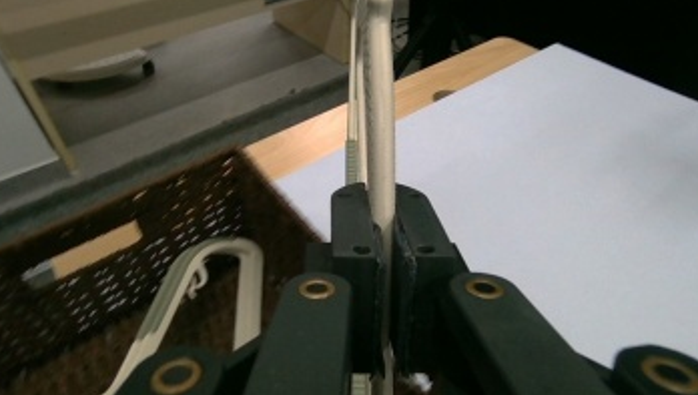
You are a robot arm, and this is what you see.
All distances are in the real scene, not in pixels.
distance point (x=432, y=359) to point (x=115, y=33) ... 1.465 m.
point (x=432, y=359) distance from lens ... 0.084 m.
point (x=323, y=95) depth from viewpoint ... 1.738 m.
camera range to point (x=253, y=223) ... 0.368 m.
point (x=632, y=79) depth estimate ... 0.670 m.
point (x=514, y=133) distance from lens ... 0.565 m.
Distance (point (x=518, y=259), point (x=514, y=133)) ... 0.207 m.
